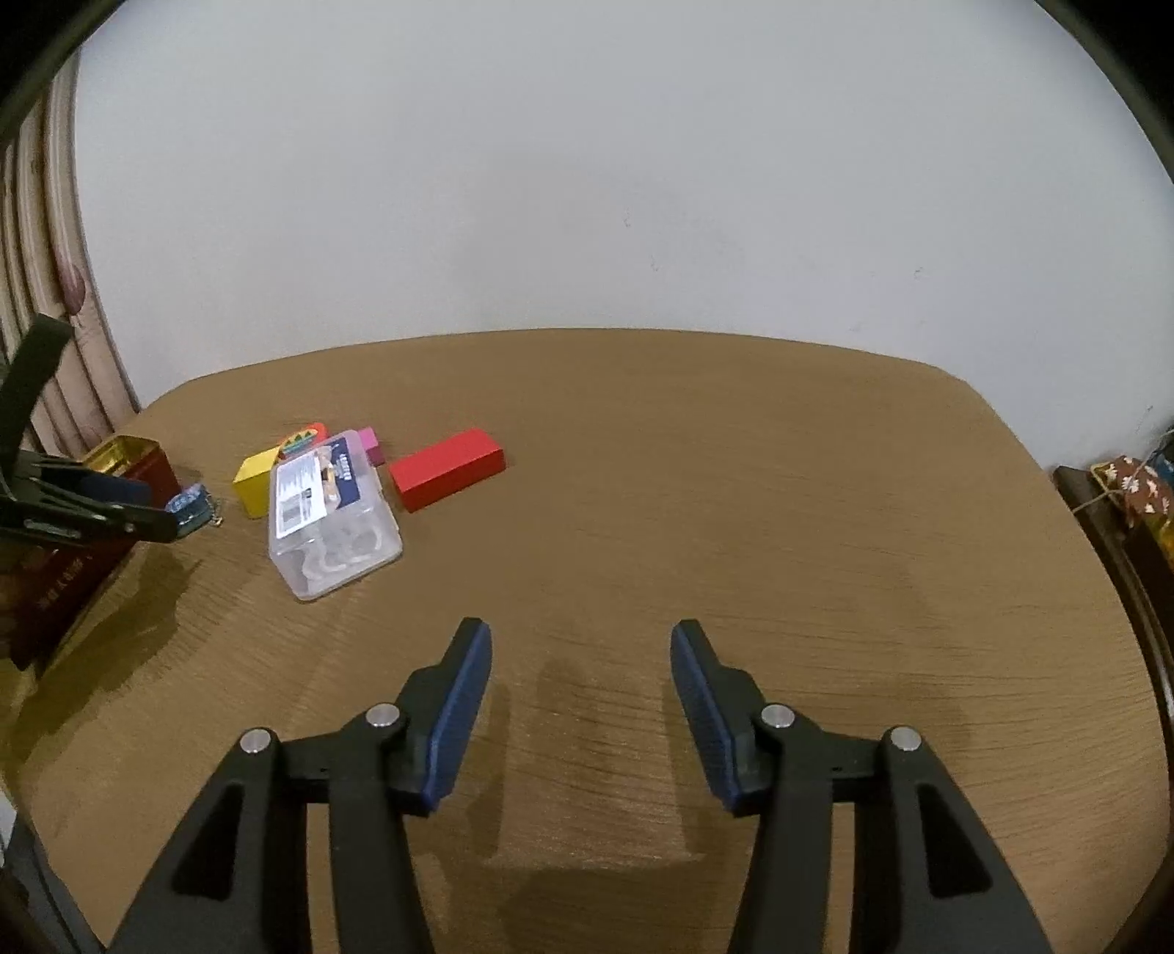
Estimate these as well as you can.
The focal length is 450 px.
Query: Say the depth of the yellow box.
Result: 23.5 cm
Query: Please report the distance between the lens and the red block.
Result: 24.8 cm
Query: The red block — real length?
Result: 6.2 cm
